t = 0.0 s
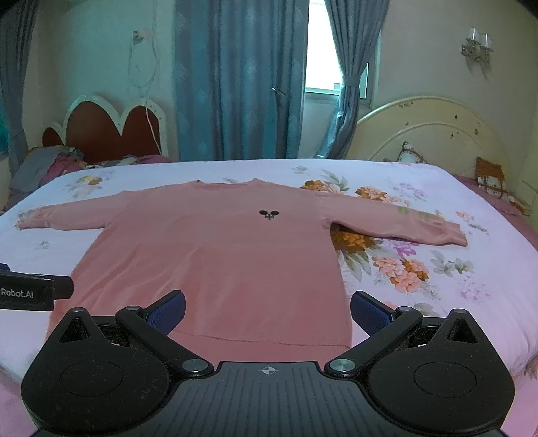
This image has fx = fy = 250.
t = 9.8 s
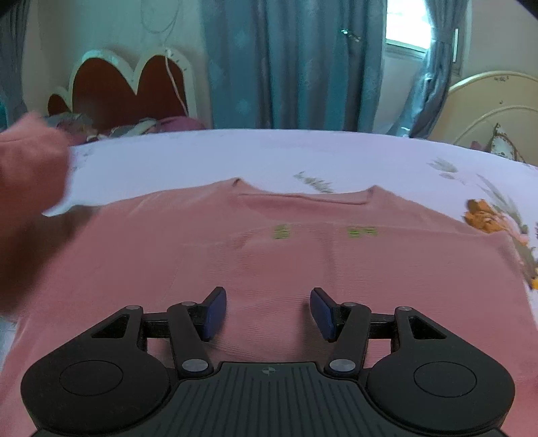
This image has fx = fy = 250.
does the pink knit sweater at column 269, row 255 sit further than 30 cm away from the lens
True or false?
False
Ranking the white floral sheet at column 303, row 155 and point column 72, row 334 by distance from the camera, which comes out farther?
It's the white floral sheet at column 303, row 155.
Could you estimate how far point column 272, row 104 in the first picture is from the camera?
Approximately 141.5 cm.
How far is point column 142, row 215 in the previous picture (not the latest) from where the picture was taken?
The depth is 54.2 cm.
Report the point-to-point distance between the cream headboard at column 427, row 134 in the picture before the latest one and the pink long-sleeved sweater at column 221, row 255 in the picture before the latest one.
About 178.0 cm.
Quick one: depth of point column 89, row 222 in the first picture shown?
About 51.1 cm.
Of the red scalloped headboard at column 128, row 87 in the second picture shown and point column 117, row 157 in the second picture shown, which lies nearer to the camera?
Point column 117, row 157 in the second picture shown.
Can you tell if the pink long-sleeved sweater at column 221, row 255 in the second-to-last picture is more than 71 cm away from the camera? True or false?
False
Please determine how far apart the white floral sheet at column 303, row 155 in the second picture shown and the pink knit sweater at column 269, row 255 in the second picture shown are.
Just about 20.3 cm.
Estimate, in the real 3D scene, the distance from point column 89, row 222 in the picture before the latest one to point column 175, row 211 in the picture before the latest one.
23.4 cm
